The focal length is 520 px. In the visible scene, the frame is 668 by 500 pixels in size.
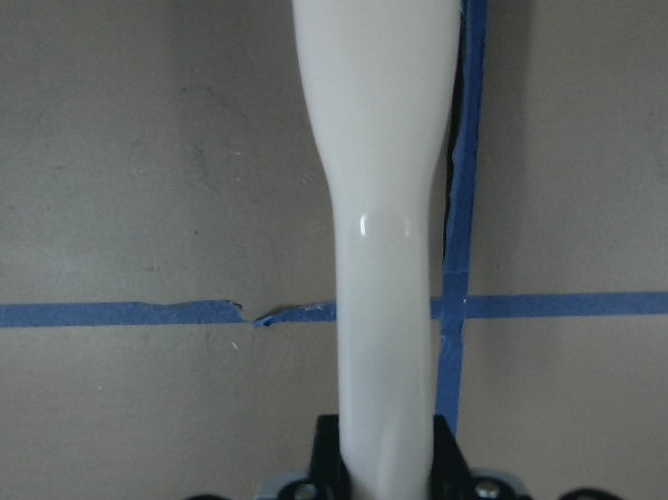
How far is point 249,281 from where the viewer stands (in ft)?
0.66

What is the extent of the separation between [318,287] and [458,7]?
11.2cm

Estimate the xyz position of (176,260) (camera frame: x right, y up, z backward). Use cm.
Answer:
(-5.9, -0.4, -19.9)

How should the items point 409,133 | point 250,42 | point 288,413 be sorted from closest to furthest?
point 409,133, point 250,42, point 288,413

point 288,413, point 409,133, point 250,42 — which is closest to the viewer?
point 409,133

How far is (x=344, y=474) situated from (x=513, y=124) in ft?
0.42

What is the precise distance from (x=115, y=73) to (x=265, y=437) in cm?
15.5

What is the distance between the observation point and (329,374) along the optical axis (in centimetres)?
21.6

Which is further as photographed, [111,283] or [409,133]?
[111,283]

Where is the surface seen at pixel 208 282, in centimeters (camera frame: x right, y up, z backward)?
(-4.8, -1.3, -20.2)

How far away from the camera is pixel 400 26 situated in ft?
0.39

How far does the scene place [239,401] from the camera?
0.724 feet

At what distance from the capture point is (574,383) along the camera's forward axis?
217 mm

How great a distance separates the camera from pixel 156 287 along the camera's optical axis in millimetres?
203

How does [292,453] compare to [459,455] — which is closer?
[459,455]

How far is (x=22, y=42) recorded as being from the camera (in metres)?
0.17

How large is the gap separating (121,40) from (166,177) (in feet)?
0.15

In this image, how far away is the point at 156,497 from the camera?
0.24 metres

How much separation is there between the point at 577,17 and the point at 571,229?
0.07 meters

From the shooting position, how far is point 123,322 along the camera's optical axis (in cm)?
20.8

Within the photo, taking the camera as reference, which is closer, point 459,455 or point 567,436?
point 459,455

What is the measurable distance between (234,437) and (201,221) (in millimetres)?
98

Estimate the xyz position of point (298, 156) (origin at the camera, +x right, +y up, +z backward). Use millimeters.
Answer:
(-12, 33, -185)
